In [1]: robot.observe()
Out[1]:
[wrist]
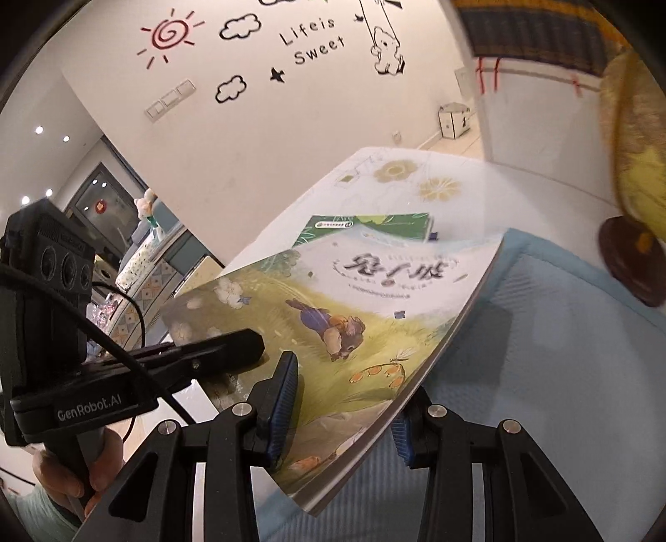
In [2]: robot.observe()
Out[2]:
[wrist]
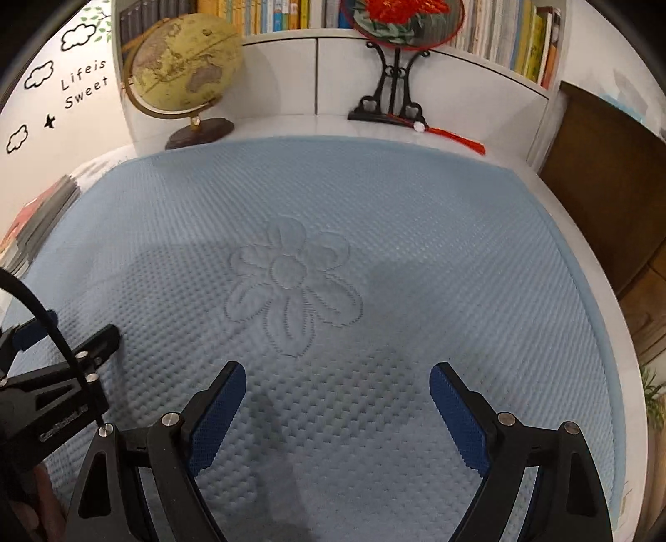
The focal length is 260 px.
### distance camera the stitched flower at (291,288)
That's 6.1 in.

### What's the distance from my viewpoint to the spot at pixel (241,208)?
The depth is 7.9 in.

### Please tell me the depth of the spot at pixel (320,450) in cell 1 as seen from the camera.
3.4 in from the camera.

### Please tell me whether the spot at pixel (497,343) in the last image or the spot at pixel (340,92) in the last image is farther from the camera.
Probably the spot at pixel (340,92) in the last image.

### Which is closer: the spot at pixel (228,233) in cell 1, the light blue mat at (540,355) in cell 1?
The light blue mat at (540,355) in cell 1 is closer to the camera.

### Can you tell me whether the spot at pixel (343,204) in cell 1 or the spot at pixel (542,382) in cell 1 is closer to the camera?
The spot at pixel (542,382) in cell 1 sits closer.

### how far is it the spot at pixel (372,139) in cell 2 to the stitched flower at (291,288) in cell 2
Just about 10.6 in.

